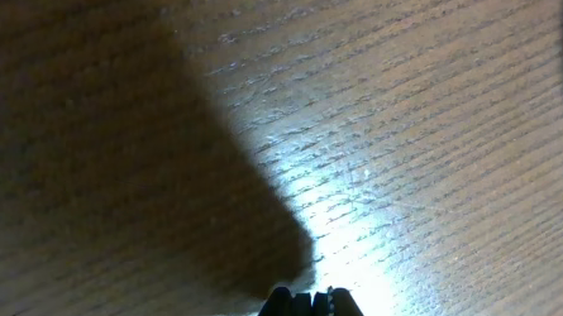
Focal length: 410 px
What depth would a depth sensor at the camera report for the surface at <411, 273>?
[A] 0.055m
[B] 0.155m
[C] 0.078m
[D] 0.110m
[D]
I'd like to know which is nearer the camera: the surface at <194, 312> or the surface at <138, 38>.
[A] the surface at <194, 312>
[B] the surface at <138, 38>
[B]
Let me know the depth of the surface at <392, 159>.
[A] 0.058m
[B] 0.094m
[B]
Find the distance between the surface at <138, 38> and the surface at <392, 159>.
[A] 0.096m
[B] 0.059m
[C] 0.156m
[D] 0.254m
[B]
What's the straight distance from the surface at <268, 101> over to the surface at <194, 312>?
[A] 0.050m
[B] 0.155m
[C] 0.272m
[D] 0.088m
[A]
